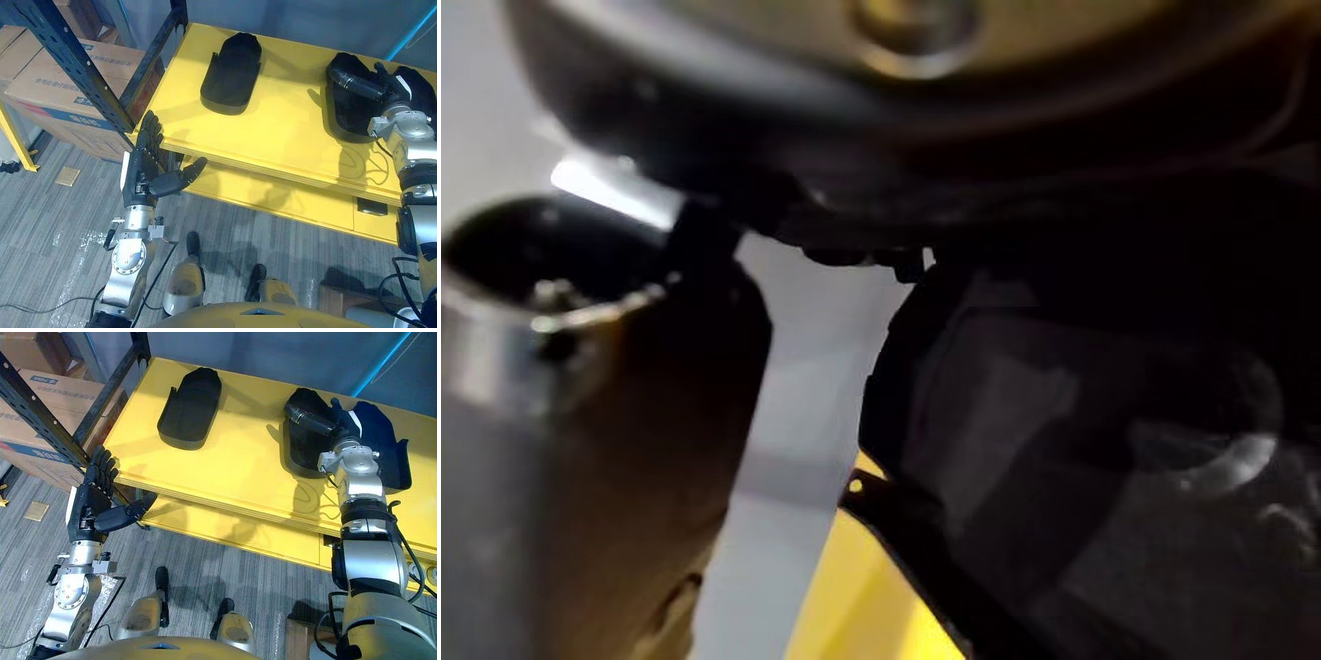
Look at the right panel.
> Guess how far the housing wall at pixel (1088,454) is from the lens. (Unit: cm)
Approximately 9.1 centimeters
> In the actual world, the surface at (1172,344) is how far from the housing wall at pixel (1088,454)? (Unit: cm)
Approximately 2.9 centimeters
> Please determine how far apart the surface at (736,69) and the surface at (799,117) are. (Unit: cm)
Approximately 0.7 centimeters
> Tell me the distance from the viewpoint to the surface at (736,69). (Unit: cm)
Approximately 3.9 centimeters
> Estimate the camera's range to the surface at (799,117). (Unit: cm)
Approximately 4.2 centimeters
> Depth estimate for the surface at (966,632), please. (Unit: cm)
Approximately 9.0 centimeters
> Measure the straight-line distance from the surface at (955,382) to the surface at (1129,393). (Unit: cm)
Approximately 4.7 centimeters
